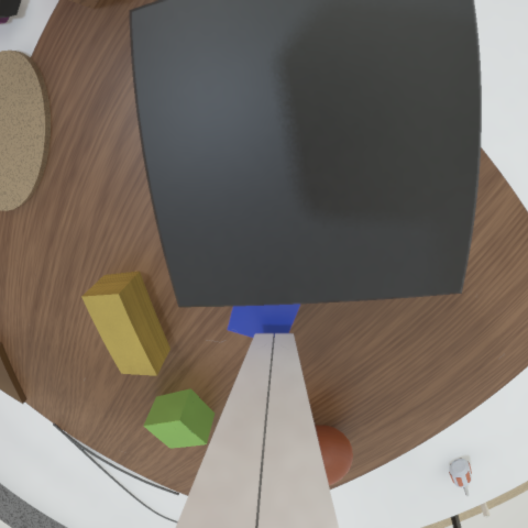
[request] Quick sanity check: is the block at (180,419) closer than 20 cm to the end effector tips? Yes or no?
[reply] Yes
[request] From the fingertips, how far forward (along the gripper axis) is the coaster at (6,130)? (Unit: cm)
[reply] 3.1 cm
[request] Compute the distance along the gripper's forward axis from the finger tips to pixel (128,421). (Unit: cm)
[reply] 2.4 cm
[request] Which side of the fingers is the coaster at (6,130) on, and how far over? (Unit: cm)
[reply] Left 13.7 cm
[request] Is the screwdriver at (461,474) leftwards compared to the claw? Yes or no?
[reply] No
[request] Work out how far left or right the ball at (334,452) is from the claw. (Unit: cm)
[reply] Right 2.9 cm
